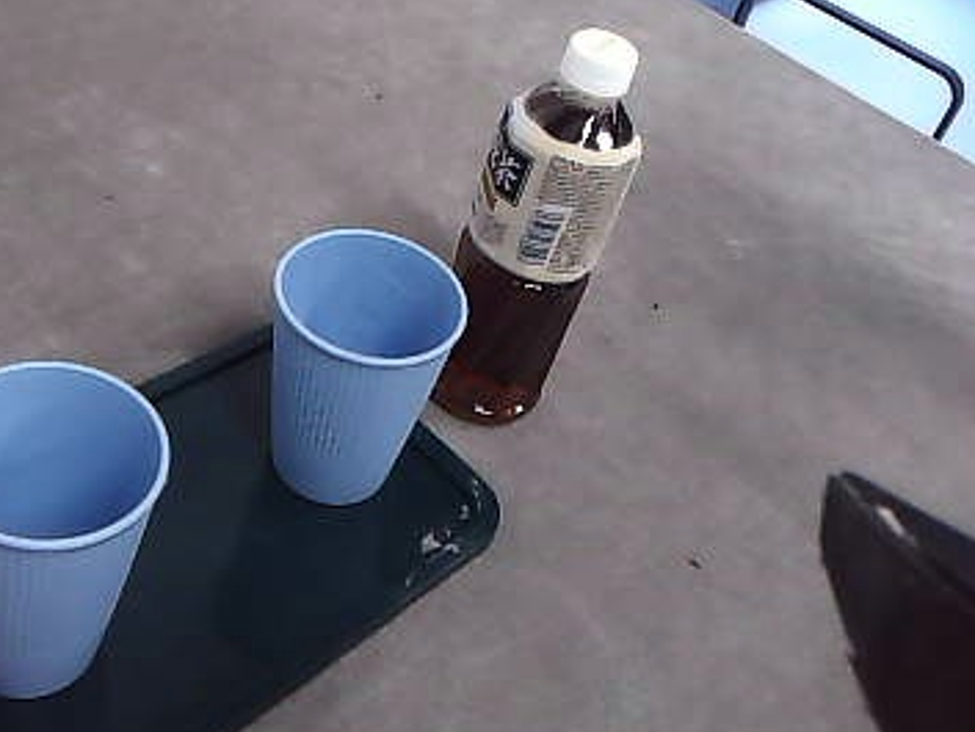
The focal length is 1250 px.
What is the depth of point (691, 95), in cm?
96.2
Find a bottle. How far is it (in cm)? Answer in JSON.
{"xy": [564, 153], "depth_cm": 54.1}
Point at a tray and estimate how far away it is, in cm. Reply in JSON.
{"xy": [258, 586], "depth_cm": 53.7}
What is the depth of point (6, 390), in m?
0.46
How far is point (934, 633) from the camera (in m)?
0.10
